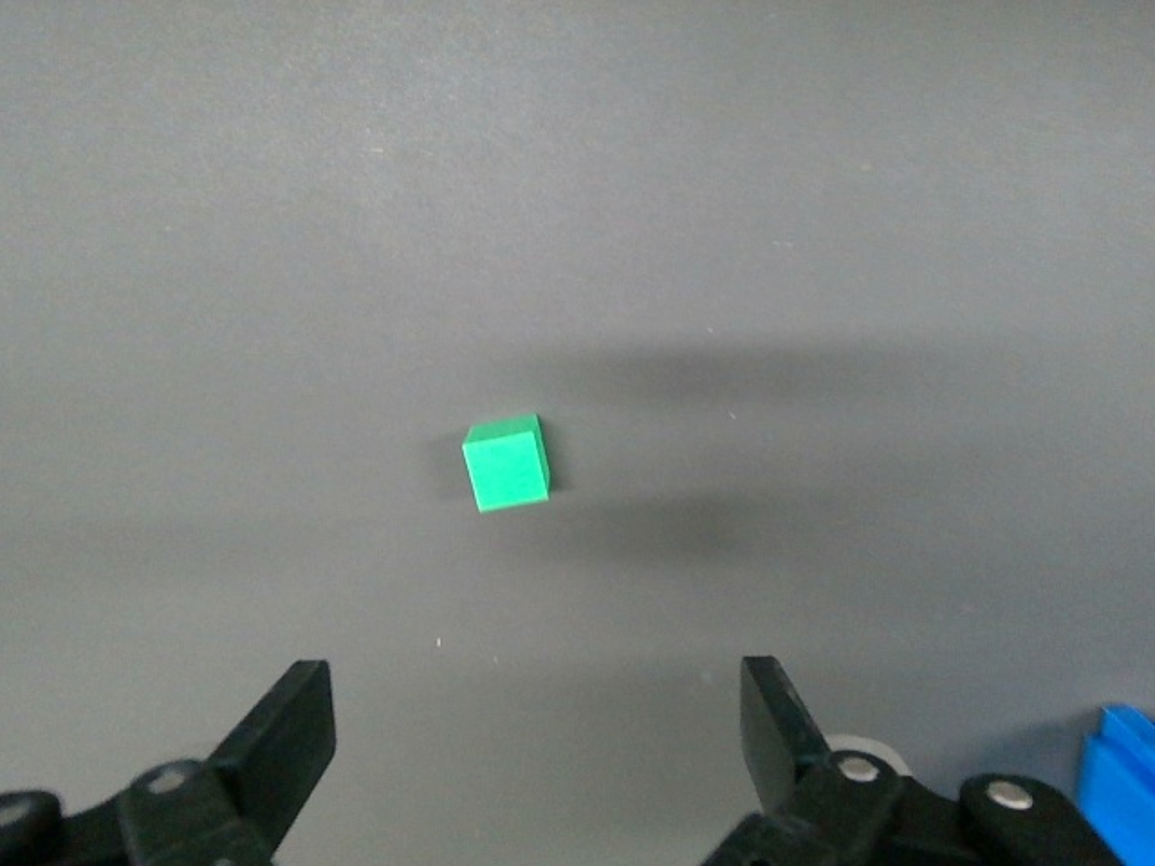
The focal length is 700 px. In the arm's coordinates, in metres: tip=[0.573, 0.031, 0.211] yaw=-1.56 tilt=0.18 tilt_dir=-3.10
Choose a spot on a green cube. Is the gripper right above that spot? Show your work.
Green cube: pixel (508, 464)
Going straight down, the gripper lands at: (560, 450)
Gap right in the picture ≈ -0.025 m
Gap up in the picture ≈ 0.002 m
Picture right, in the arm's axes = (cos(yaw), sin(yaw)) = (cos(-1.56), sin(-1.56)) = (0.011, -1.000)
Picture up, in the arm's axes = (-sin(yaw), cos(yaw)) = (1.000, 0.011)
Move = gap right × picture right + gap up × picture up = -0.025 × (0.011, -1.000) + 0.002 × (1.000, 0.011) = (0.002, 0.025) m
Target = tip + move = (0.573, 0.031) + (0.002, 0.025) = (0.575, 0.056) m
Distance to move = √(0.002² + 0.025²) = 0.025 m
Lined up (within 0.02 m)? 0.025 ≥ 0.02, so no
